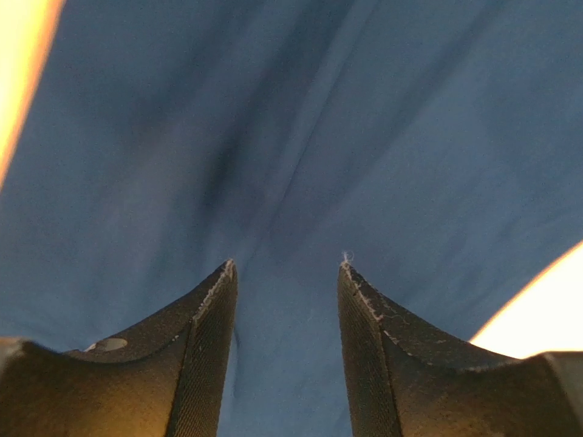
Need depth of the point at (479, 146) from the camera.
(1) 33 cm
(2) 19 cm

2

Need depth of the point at (73, 144) from the camera.
(1) 37 cm
(2) 20 cm

2

Need depth of the point at (19, 83) from the camera.
(1) 19 cm
(2) 11 cm

1

Need depth of the point at (255, 351) from the camera.
(1) 25 cm
(2) 98 cm
(3) 12 cm
(4) 49 cm

1

Need depth of the point at (112, 105) from the camera.
(1) 19 cm
(2) 11 cm

1

Need depth of the point at (166, 314) from the camera.
(1) 9 cm
(2) 5 cm

1

Checking: how far is the point at (166, 257) from my camera right now?
(1) 11 cm
(2) 22 cm

2

How far is the point at (73, 144) away from the point at (112, 105)?
(1) 9 cm
(2) 2 cm
(3) 5 cm
(4) 3 cm

4

